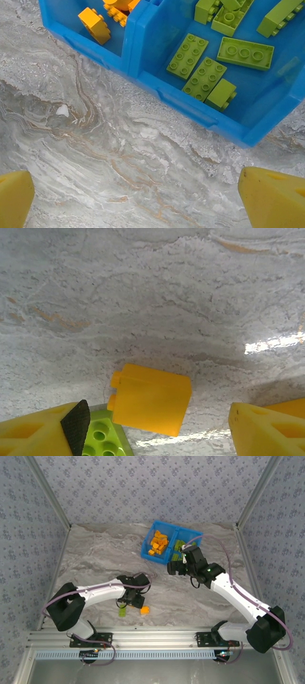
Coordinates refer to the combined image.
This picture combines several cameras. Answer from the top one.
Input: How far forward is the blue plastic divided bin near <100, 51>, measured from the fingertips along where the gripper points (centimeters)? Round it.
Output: 20 cm.
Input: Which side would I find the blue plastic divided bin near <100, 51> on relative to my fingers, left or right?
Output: Left.
